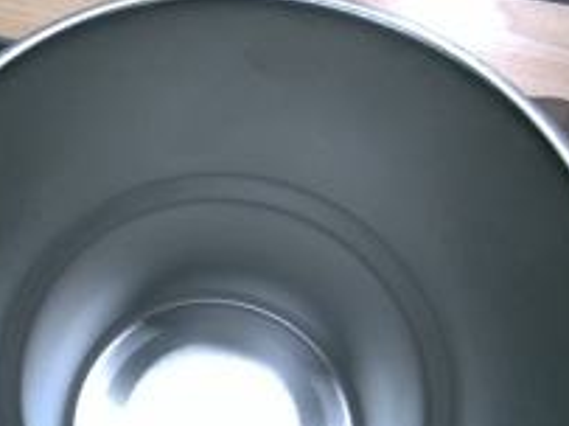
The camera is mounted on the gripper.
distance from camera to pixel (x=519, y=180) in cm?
That's 7.1 cm.

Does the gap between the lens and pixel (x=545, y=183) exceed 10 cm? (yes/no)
No.

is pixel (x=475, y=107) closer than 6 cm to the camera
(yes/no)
No.

